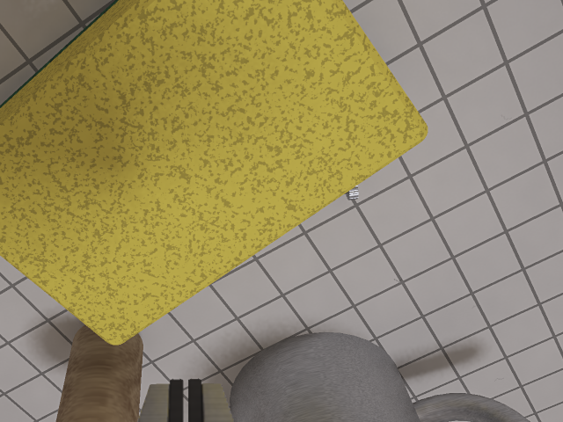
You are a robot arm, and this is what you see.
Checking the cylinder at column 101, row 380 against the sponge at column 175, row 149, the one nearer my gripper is the sponge.
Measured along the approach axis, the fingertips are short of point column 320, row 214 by 4.4 in.
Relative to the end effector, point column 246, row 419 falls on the right.
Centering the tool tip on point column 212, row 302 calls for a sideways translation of 0.4 in to the right.
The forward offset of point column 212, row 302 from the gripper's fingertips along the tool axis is 4.4 in.
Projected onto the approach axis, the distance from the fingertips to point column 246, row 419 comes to 3.4 in.
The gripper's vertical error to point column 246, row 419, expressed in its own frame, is 4.1 in down.
